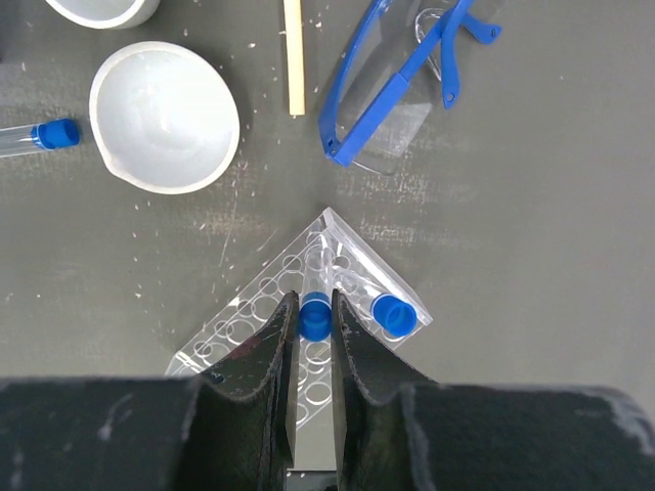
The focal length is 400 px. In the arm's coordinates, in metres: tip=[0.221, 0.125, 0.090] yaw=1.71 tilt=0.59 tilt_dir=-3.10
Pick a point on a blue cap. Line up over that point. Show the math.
Blue cap: pixel (314, 311)
Going straight down, the gripper lands at: (317, 303)
Offset right in the image ≈ -0.002 m
Offset up in the image ≈ 0.001 m
Image right, in the arm's axes = (cos(yaw), sin(yaw)) = (cos(1.71), sin(1.71)) = (-0.139, 0.990)
Image up, in the arm's axes = (-sin(yaw), cos(yaw)) = (-0.990, -0.139)
Move = offset right * image right + offset up * image up = -0.002 * (-0.139, 0.990) + 0.001 * (-0.990, -0.139) = (-0.001, -0.002) m
New position = tip + move = (0.221, 0.125) + (-0.001, -0.002) = (0.220, 0.123) m
Length of the move = sqrt((-0.001)^2 + (-0.002)^2) = 0.002 m
Lined up already (within 0.02 m)? 0.002 < 0.02, so yes
